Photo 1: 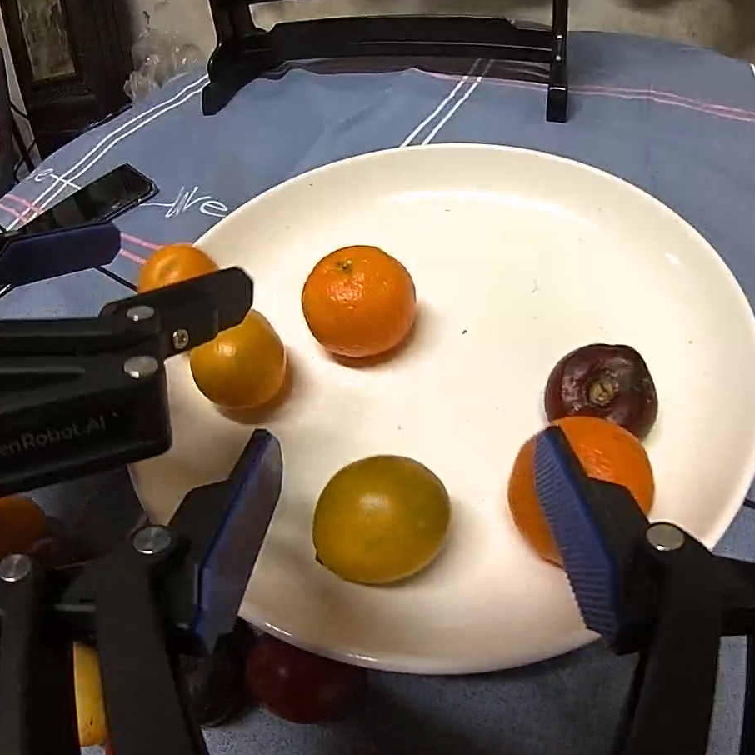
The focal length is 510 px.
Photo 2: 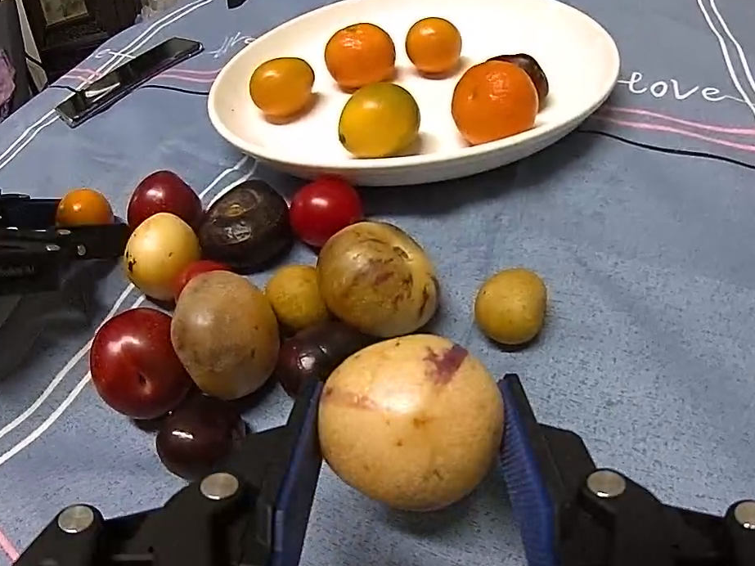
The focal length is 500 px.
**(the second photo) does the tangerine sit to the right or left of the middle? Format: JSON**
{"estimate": "right"}

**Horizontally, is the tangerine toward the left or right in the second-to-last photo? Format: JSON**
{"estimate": "left"}

